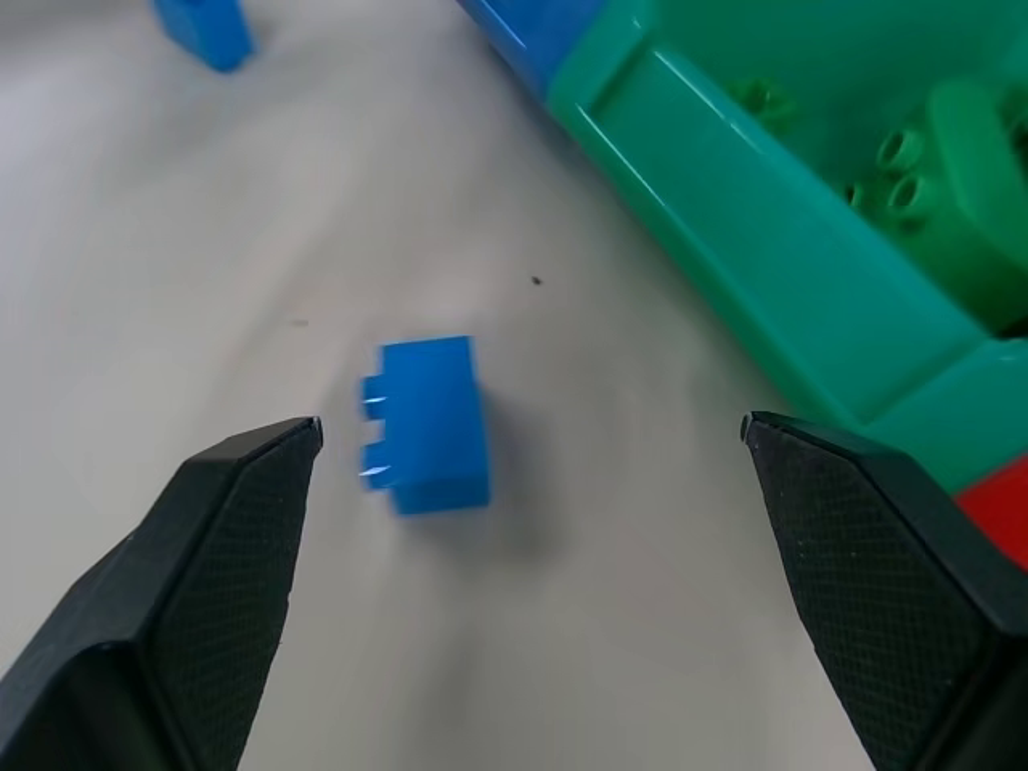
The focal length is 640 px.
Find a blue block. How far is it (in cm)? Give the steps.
Location: (429, 456)
Edge pixels: (410, 343), (430, 510)
Apparent size = √((430 - 410)² + (510 - 343)²) = 168 px
True size ≈ 3.6 cm
Depth = focal length × true size / apparent size = 640 × 3.6 / 168 = 13.7 cm
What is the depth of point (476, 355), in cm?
16.0
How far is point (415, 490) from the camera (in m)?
0.125
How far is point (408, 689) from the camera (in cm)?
11.5
